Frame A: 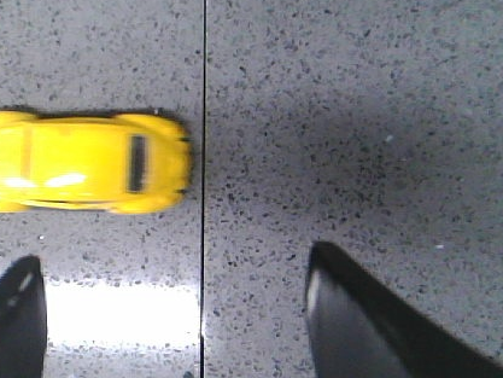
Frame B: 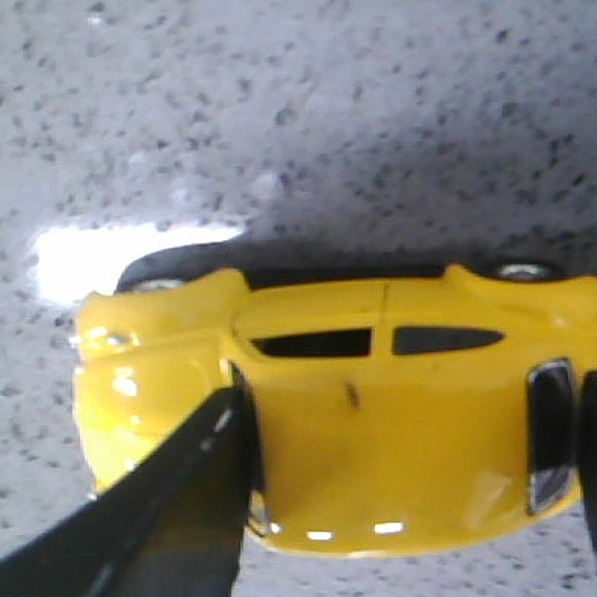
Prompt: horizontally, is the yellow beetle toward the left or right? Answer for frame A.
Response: left

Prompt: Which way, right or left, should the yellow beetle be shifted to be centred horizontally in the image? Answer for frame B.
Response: left

